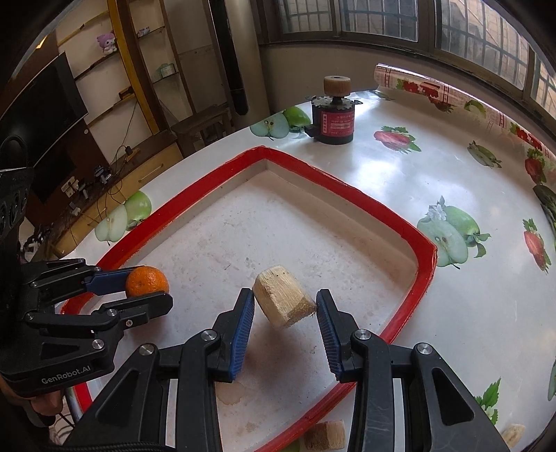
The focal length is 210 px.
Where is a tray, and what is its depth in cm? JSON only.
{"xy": [265, 209], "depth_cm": 19.7}
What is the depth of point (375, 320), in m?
0.129
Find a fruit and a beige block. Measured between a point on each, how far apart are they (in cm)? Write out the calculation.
Fruit: at (138, 204), depth ≈ 21.6 cm
Beige block: at (282, 298), depth ≈ 10.5 cm
Offset across the image ≈ 19.2 cm
Depth offset = 21.6 - 10.5 = 11.1 cm
Total distance = sqrt(offset across the image^2 + depth offset^2) = sqrt(19.2^2 + 11.1^2) = 22.2 cm
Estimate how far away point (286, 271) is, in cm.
11.9
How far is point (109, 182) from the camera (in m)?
1.166
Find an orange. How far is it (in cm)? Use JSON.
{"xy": [145, 280], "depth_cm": 12.6}
